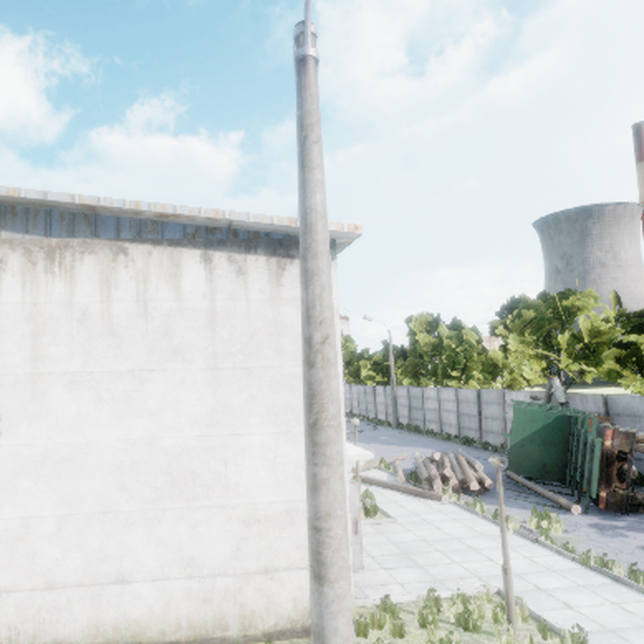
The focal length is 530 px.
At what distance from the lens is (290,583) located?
10.5m

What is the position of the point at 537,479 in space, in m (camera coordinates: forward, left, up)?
(26.00, -9.65, -7.21)

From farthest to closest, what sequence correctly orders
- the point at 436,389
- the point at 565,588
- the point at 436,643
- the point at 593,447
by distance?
the point at 436,389 > the point at 593,447 > the point at 565,588 > the point at 436,643

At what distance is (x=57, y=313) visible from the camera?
32.5ft

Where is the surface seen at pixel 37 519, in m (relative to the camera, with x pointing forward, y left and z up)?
(9.44, 5.40, -3.73)

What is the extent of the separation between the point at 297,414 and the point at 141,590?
14.7 ft

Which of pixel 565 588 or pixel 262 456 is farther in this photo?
pixel 565 588

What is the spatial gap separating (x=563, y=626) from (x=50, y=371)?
37.1 feet

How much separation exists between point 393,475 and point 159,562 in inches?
729

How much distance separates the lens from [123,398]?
1006cm

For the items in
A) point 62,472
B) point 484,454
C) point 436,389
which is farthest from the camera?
point 436,389

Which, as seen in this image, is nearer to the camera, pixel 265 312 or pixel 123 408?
pixel 123 408

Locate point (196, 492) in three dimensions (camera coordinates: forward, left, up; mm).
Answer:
(10244, 2517, -3359)

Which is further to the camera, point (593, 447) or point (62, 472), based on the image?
point (593, 447)

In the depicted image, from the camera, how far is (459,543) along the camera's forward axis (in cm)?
1646

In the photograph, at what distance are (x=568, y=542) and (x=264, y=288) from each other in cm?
1125

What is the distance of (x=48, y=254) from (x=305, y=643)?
29.8 ft

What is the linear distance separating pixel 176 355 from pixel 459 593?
8155 millimetres

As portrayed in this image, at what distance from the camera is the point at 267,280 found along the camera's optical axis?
36.3 feet

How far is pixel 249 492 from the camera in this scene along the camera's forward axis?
414 inches

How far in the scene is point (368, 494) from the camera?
21686mm

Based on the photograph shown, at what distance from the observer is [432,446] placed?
37.6m

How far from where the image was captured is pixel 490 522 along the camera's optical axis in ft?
61.6
